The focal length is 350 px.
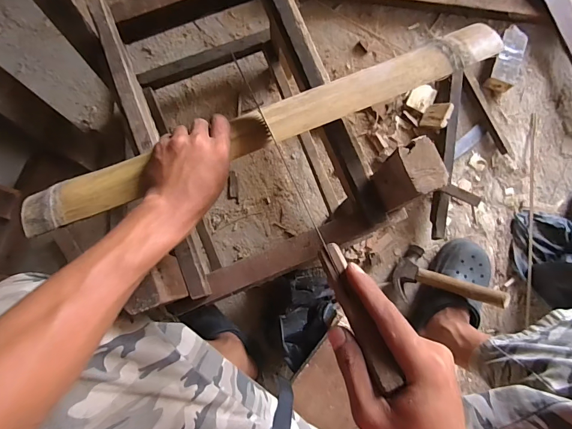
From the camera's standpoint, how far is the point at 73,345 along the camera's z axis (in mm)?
263

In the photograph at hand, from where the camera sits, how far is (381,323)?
0.813 ft

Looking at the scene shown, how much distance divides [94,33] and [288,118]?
334 millimetres

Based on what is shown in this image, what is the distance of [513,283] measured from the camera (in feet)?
2.669

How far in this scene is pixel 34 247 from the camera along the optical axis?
2.400ft

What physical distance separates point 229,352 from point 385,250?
393mm

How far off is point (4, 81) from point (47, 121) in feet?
0.349

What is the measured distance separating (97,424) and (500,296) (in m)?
0.625

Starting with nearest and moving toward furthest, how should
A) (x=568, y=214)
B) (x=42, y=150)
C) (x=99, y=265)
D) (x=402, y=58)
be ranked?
(x=99, y=265) < (x=402, y=58) < (x=42, y=150) < (x=568, y=214)

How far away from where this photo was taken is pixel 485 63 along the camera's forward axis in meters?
0.818

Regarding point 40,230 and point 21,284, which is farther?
point 40,230

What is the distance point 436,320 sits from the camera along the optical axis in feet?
2.224

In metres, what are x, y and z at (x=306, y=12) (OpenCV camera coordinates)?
(0.050, -0.498, 0.872)

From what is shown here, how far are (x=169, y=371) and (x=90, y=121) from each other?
2.198 ft

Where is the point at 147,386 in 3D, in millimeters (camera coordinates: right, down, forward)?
(-146, 182, 373)

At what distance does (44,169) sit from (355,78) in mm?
629

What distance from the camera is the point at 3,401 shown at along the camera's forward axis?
223 mm

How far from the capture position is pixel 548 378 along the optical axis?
434mm

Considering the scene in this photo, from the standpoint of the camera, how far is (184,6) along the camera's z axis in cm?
59.2

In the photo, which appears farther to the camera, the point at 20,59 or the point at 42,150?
the point at 20,59

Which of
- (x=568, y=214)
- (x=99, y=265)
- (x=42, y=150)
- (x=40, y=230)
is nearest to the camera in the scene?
(x=99, y=265)

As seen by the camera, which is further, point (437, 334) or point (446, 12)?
point (446, 12)

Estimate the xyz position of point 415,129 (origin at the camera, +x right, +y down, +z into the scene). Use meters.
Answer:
(0.300, -0.197, 0.816)
